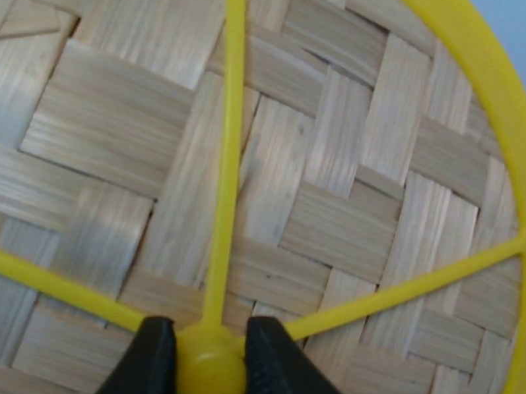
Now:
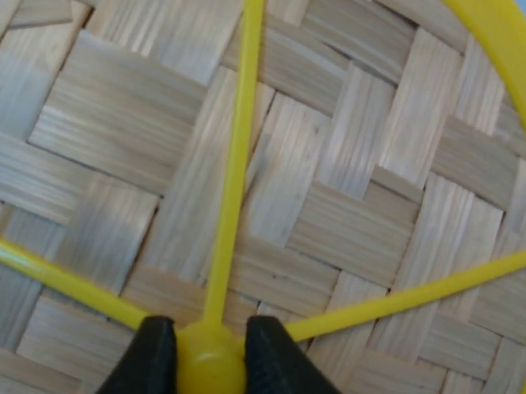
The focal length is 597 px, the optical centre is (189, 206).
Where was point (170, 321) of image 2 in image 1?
on the gripper
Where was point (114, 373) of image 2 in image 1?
on the gripper
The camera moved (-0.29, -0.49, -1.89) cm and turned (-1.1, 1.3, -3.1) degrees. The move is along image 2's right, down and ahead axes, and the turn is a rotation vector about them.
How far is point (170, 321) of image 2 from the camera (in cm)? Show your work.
In image 1: it moves with the camera, so can't triangulate
Depth ≈ 11.1 cm
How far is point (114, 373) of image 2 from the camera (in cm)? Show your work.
In image 1: it moves with the camera, so can't triangulate
Depth ≈ 9.2 cm
